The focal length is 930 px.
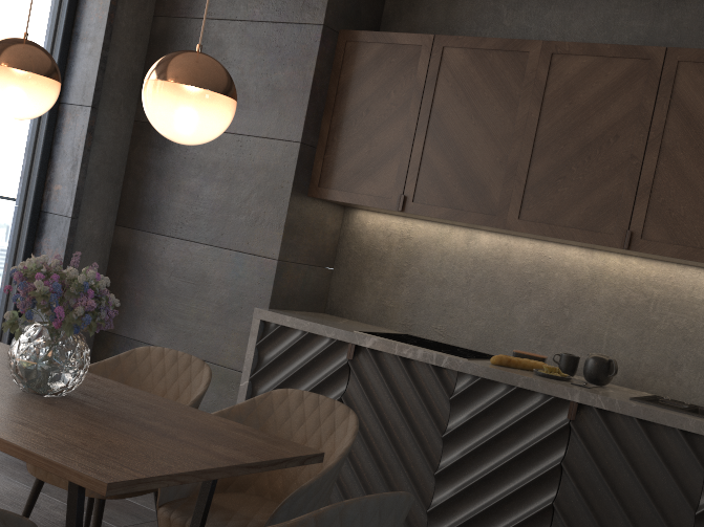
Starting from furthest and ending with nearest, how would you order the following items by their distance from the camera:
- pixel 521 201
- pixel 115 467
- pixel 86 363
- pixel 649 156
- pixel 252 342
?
pixel 252 342 → pixel 521 201 → pixel 649 156 → pixel 86 363 → pixel 115 467

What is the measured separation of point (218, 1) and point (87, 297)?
2.92 meters

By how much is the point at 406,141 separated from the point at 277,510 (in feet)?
7.73

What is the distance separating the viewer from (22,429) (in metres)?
2.20

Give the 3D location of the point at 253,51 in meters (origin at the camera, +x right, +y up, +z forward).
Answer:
(-0.51, 1.10, 4.92)

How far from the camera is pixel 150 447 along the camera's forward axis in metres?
2.24

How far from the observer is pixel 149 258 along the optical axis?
5.19 meters

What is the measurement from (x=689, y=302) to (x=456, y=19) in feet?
6.23

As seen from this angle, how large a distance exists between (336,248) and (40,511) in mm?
2037

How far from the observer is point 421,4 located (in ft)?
16.2

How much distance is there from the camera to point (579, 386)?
381cm

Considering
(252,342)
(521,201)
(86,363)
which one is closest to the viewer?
(86,363)

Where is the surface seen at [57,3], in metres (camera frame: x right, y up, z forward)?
(-1.58, 1.39, 5.14)

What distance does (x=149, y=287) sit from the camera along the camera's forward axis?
5.17 metres

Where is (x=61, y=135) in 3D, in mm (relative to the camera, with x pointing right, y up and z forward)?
(-1577, 693, 5174)

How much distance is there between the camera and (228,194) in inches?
194

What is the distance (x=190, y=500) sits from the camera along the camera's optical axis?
288 centimetres

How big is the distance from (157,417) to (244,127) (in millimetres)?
2580

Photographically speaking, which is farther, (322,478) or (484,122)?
(484,122)

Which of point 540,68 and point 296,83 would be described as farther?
point 296,83

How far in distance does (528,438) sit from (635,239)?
950 millimetres

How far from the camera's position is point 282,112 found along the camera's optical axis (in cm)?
477

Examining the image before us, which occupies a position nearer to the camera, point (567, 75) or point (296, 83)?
point (567, 75)
